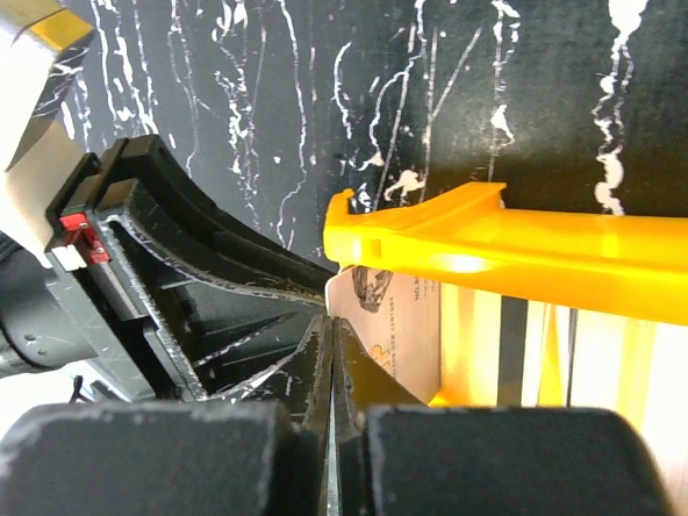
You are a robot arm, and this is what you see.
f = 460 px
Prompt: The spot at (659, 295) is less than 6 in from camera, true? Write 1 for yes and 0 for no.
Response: 1

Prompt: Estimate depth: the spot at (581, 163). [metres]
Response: 0.15 m, roughly.

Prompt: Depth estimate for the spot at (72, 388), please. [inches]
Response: 25 in from the camera.

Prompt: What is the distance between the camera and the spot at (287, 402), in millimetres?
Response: The spot at (287, 402) sits about 78 mm away.

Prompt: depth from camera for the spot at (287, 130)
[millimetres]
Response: Its depth is about 235 mm.

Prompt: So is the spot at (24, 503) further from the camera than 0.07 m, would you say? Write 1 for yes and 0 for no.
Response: 0

